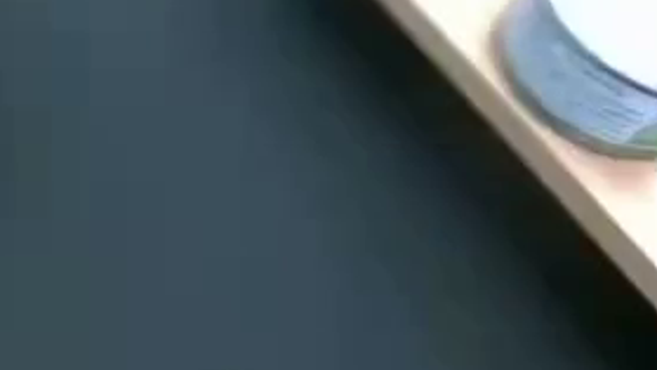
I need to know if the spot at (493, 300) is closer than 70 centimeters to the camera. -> yes
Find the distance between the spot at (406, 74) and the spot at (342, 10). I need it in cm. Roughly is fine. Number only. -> 4
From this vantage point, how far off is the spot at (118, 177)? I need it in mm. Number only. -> 278
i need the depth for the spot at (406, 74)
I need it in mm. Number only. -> 359
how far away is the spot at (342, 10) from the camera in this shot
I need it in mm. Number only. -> 370
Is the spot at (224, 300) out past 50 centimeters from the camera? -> no
